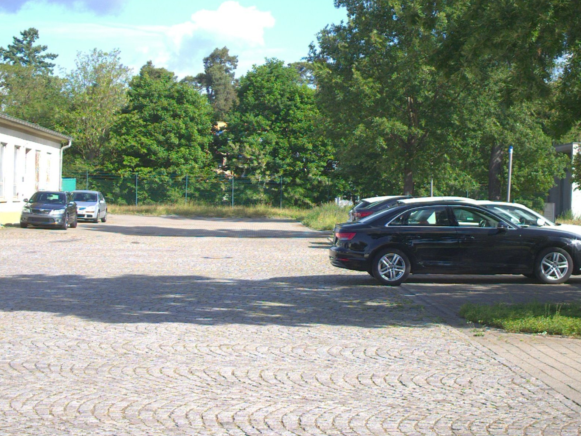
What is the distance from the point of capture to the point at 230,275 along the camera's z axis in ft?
80.4

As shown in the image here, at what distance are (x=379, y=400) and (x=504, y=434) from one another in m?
1.46

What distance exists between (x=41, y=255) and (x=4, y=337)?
58.9 ft

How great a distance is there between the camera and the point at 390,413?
8.94m

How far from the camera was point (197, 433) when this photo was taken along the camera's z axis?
7937 millimetres

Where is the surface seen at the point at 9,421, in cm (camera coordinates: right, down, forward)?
(-183, 132, 824)

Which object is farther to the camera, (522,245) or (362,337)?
(522,245)

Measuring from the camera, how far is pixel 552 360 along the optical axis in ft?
39.3

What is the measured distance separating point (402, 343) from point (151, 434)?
568 centimetres

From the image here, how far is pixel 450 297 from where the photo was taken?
19027 millimetres

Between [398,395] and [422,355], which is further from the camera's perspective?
[422,355]

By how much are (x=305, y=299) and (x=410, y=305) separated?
1.83 meters

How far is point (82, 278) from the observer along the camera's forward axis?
23.7 metres

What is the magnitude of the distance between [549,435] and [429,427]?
778 millimetres

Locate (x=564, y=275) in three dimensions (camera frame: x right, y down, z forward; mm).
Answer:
(4746, 982, 21935)

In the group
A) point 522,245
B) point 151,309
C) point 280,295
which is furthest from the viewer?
point 522,245

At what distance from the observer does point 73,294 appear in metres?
19.7

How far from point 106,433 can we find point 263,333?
5.91m

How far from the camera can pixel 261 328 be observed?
14574 millimetres

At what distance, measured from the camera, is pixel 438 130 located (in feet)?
144

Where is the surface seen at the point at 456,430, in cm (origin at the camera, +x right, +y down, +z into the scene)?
(108, 138, 829)

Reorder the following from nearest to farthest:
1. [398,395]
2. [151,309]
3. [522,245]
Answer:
[398,395], [151,309], [522,245]

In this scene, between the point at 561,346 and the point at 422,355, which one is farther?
the point at 561,346
